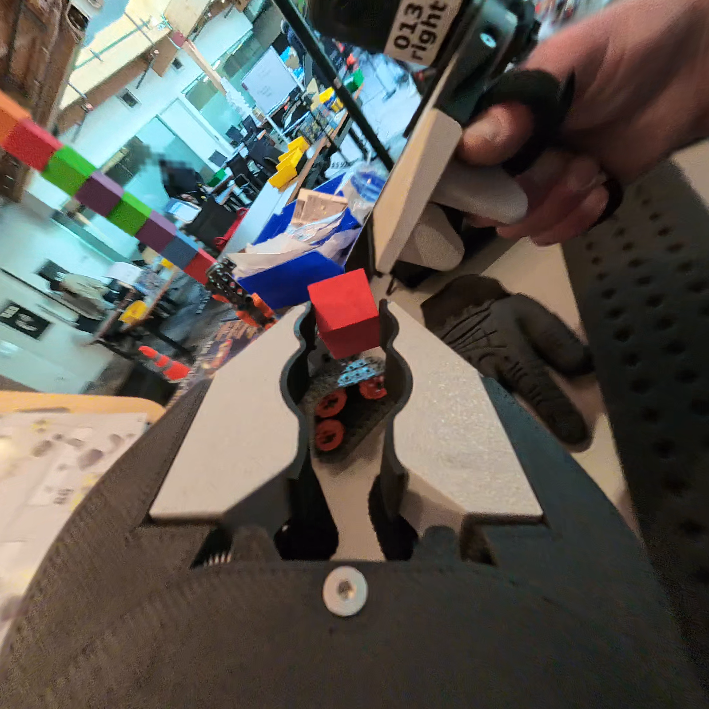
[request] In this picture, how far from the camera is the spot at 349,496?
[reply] The spot at 349,496 sits about 36.4 centimeters away.
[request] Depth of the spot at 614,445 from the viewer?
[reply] It's 24.8 centimeters away.
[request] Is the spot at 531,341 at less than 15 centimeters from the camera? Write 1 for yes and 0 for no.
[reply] 0
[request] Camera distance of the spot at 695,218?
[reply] 27.2 centimeters from the camera.
